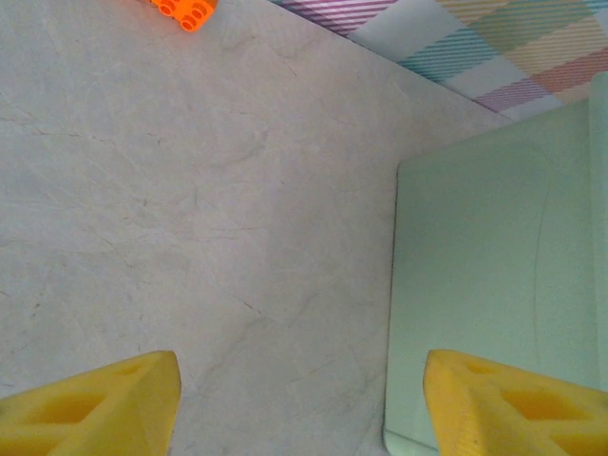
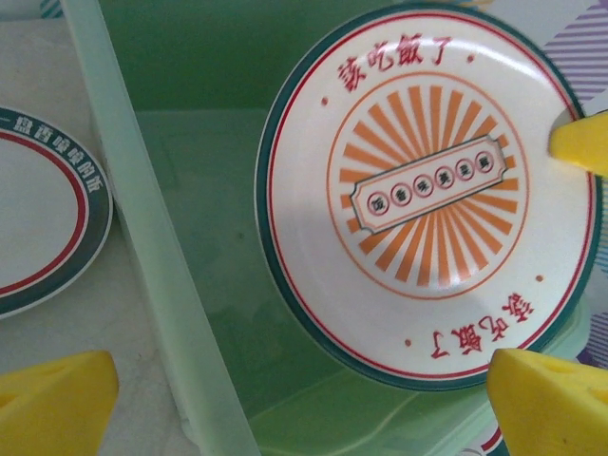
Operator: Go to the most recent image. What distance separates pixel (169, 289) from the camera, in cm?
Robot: 13 centimetres.
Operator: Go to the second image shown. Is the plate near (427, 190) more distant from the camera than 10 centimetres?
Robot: Yes.
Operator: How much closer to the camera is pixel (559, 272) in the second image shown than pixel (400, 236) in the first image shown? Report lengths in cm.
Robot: 20 centimetres.
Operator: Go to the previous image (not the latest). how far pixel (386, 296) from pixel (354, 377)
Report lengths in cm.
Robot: 9 centimetres.
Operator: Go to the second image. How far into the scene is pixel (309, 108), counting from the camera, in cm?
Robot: 17 centimetres.
